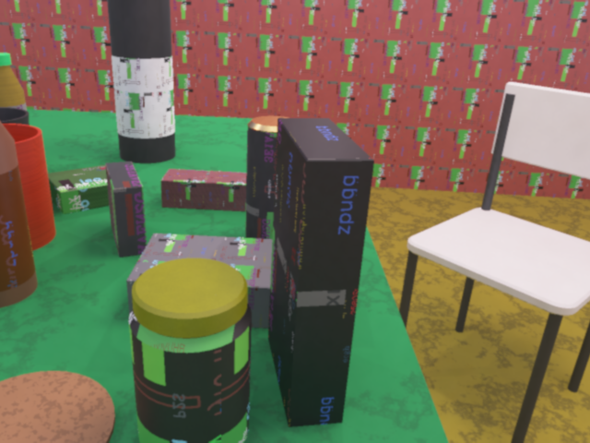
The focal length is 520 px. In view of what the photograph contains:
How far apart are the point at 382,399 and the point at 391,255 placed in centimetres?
204.9

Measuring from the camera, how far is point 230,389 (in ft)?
0.91

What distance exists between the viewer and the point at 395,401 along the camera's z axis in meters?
0.36

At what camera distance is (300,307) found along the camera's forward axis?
29.4 cm

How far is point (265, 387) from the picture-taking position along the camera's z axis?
0.36 metres

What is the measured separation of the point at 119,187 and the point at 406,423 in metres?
0.33

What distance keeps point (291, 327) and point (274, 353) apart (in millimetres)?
80

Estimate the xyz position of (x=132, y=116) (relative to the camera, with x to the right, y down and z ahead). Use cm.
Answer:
(-24.1, -15.5, 76.7)

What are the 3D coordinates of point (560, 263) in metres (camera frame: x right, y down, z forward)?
(0.672, 0.107, 1.361)

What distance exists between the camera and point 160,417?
0.28 metres

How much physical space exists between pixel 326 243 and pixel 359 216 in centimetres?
2.2

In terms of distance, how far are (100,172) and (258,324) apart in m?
0.36

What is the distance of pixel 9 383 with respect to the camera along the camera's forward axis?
0.34 metres

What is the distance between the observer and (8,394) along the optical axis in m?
0.33

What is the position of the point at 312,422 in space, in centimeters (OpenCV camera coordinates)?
(1.1, 12.6, 33.1)

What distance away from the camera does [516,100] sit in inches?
60.22

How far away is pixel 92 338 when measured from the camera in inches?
15.67
